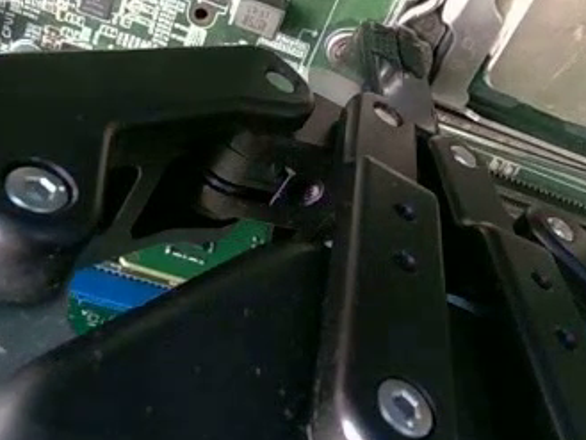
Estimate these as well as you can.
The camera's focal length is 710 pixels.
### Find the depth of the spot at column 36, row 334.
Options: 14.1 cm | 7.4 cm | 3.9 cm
7.4 cm

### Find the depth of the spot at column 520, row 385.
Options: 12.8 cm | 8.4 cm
8.4 cm

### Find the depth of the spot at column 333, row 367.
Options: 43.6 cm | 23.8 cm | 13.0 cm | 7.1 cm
7.1 cm

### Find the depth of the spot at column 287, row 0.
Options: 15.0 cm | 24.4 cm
15.0 cm

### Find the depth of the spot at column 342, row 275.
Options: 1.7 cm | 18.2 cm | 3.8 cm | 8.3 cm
8.3 cm

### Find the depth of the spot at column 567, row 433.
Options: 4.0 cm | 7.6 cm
7.6 cm

